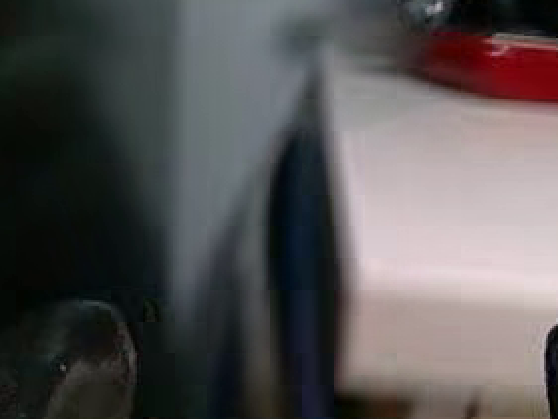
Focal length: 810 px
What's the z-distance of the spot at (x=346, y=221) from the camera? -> Estimated at 30.0 centimeters.
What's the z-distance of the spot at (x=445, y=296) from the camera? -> Estimated at 24.9 centimeters.
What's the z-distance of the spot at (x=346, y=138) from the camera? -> Estimated at 42.8 centimeters.
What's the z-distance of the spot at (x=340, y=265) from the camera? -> Estimated at 27.9 centimeters.
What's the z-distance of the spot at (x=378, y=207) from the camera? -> Estimated at 31.2 centimeters.
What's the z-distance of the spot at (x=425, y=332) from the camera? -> Estimated at 25.2 centimeters.
